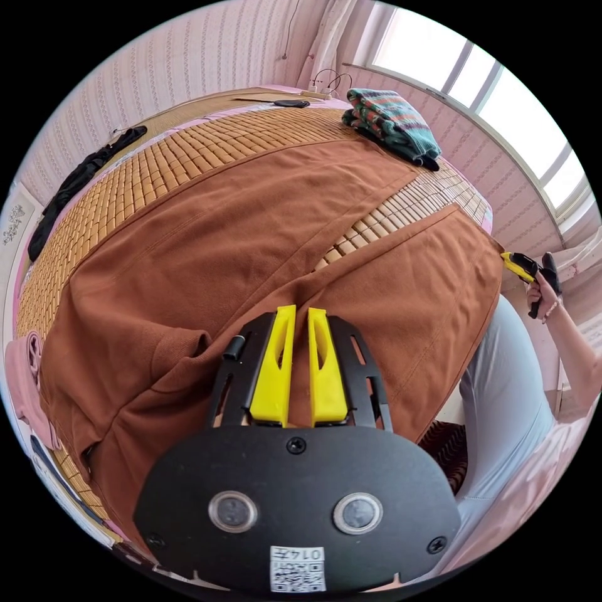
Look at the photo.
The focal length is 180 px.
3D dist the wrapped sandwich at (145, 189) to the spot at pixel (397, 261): not found
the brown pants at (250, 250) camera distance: 20 cm
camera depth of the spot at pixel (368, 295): 20 cm
